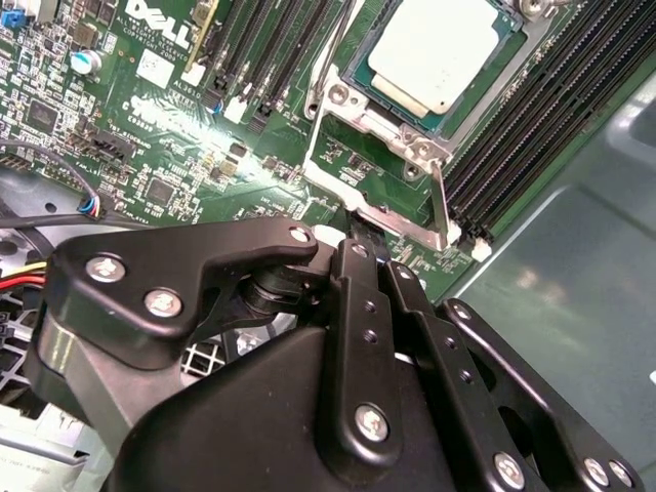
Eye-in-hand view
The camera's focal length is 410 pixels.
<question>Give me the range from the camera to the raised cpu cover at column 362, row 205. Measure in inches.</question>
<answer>about 6.3 in</answer>
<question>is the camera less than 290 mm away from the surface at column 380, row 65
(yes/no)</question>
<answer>yes</answer>
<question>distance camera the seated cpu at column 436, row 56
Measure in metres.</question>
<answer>about 0.165 m</answer>
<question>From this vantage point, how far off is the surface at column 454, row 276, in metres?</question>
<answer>about 0.231 m</answer>
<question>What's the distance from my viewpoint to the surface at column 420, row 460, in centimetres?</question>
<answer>about 7.0 cm</answer>
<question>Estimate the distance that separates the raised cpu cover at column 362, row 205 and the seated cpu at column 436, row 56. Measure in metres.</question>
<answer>about 0.069 m</answer>
